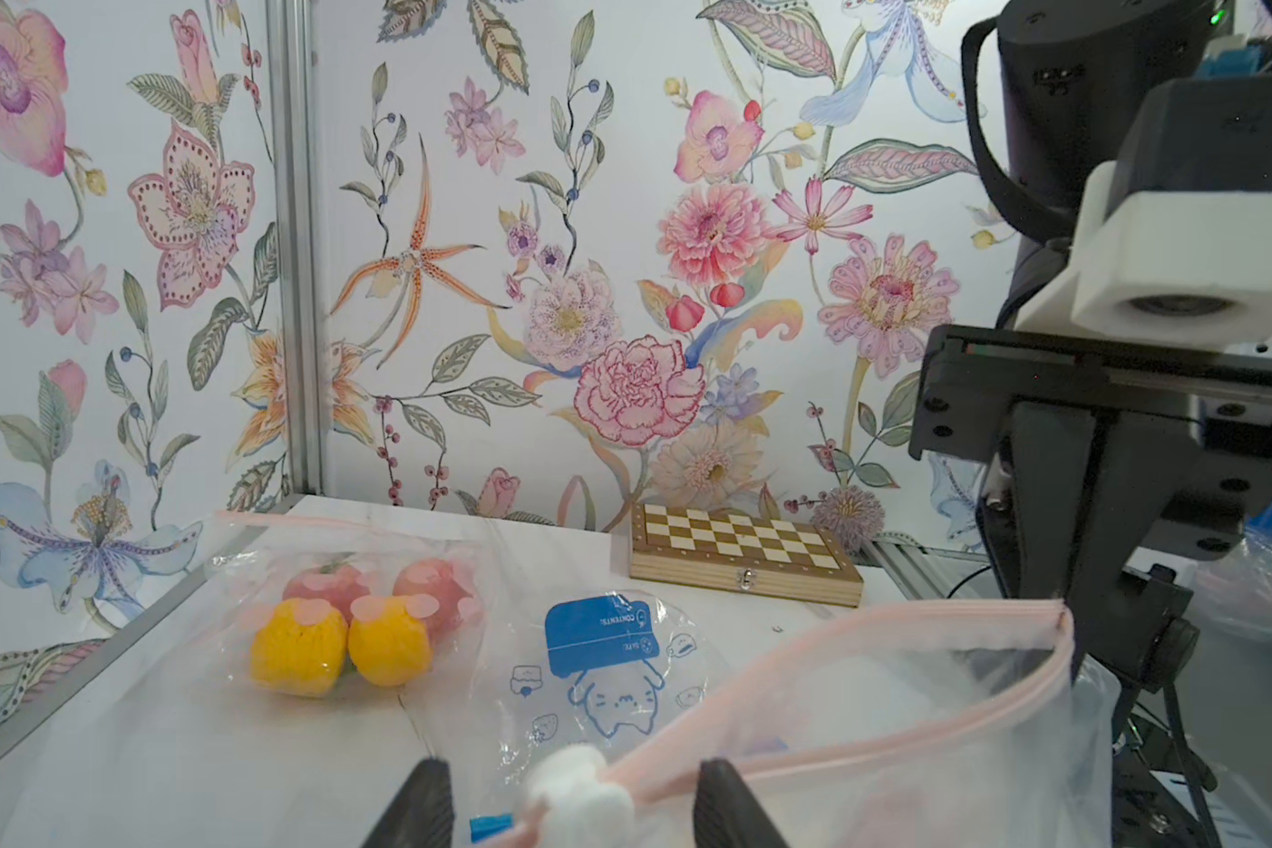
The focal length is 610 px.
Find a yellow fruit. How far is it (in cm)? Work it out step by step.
Position in the image: (301, 641)
Edge pixels: (254, 639), (345, 652)
Apparent size = sqrt((345 - 254)^2 + (652 - 639)^2) = 92 px
Physical size: about 6.3 cm
Depth = focal length * physical size / apparent size = 610 * 6.3 / 92 = 41.8 cm
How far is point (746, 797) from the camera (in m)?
0.084
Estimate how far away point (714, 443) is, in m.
0.770
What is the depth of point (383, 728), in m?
0.427
